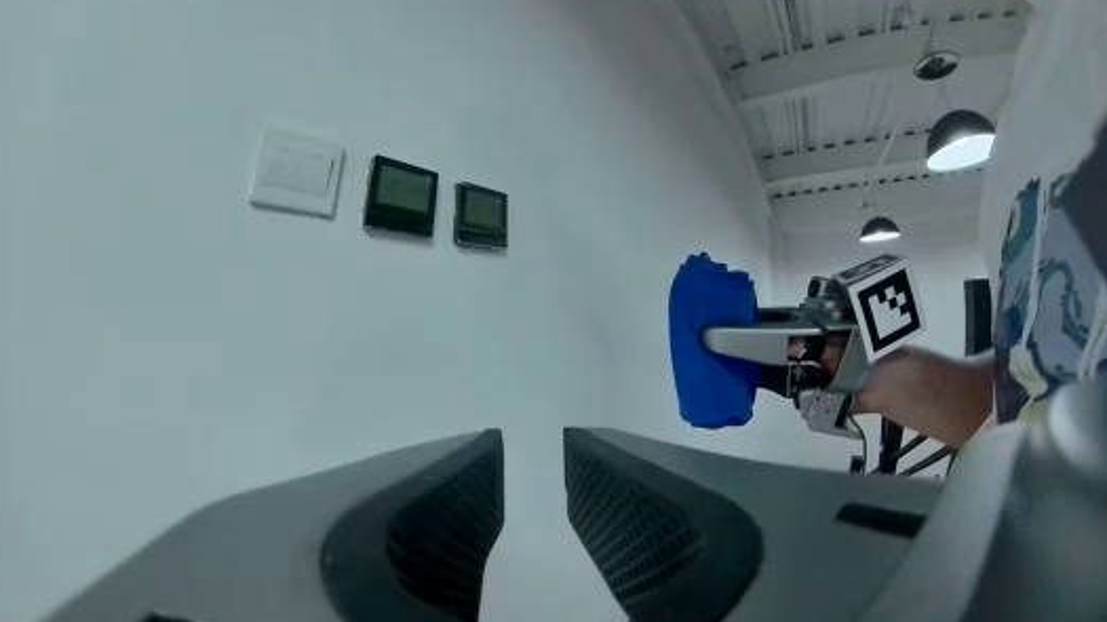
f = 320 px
Wider than 16 cm? I mean the panels. (Y/N)
N
What's the z-distance of the cloth from the camera (cm)? Digits only.
25.2
Estimate how far the panels at pixel (403,195) lies from the cloth at pixel (703,386) in the physical scene. Give it in cm. Digits only.
39.4
